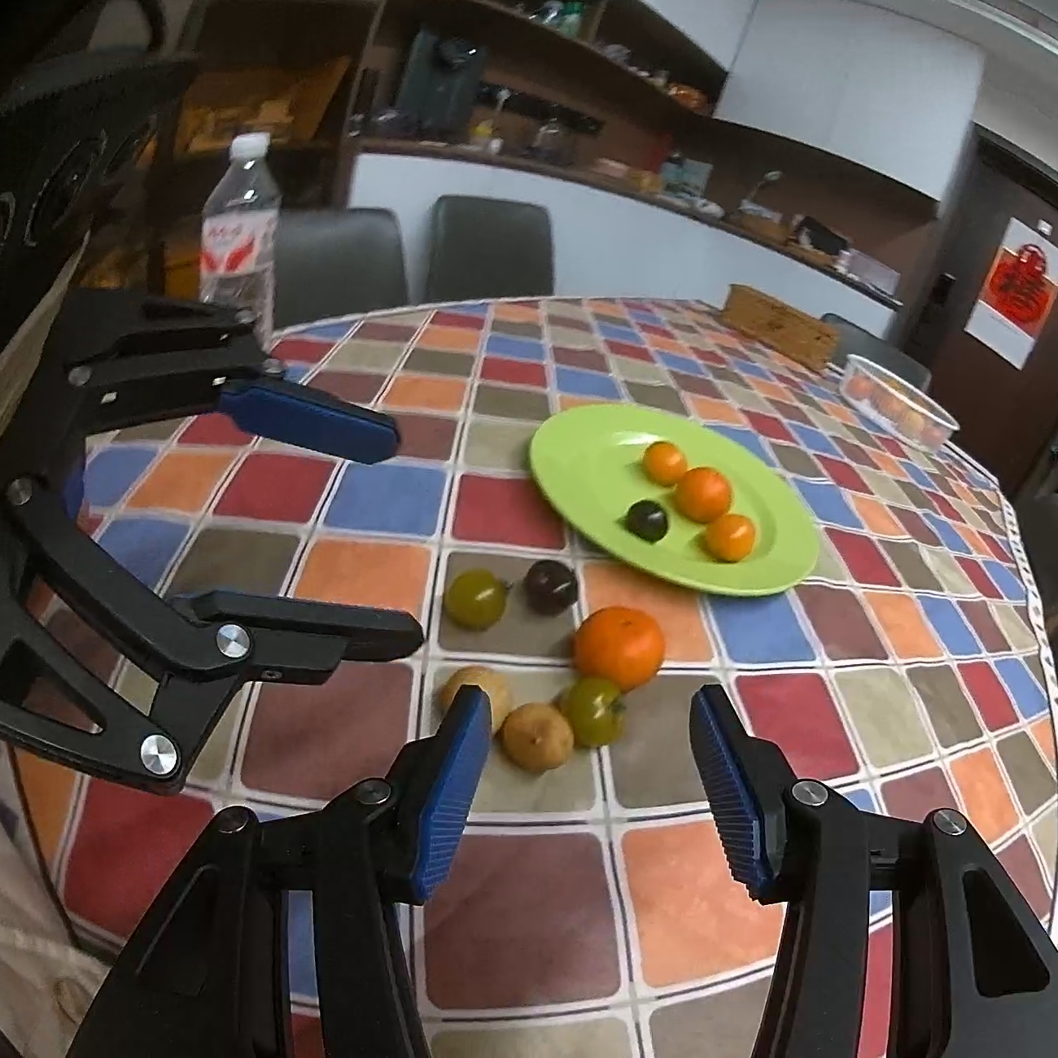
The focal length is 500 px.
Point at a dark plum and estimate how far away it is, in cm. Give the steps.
Position in the image: (550, 588)
Opposite edges: (522, 588), (579, 588)
Size in pixels = 579 - 522 = 57 px
Physical size ~ 2.8 cm
Distance = focal length * physical size / size in pixels = 500 * 2.8 / 57 = 24.6 cm
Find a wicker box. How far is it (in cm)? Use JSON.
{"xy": [779, 327], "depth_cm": 90.4}
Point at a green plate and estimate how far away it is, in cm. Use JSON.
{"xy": [583, 439], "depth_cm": 36.9}
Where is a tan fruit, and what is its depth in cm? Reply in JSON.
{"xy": [538, 736], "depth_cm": 17.6}
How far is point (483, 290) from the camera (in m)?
1.061
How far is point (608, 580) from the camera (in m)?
0.281
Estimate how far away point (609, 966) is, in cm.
13.4
